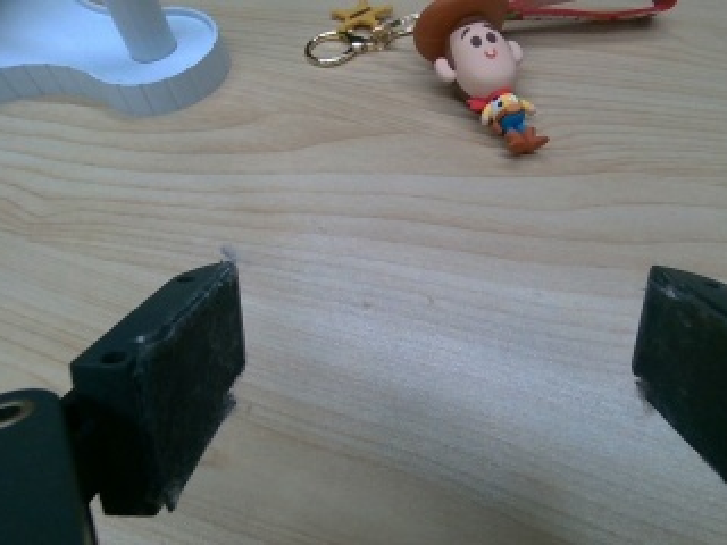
[INFO] Euclidean the gold clasp at pixel (355,35)–pixel (26,69): 0.14 m
[INFO] Euclidean pixel (339,196)–pixel (71,153): 0.12 m
[INFO] Euclidean pixel (282,123)–pixel (330,482): 0.14 m
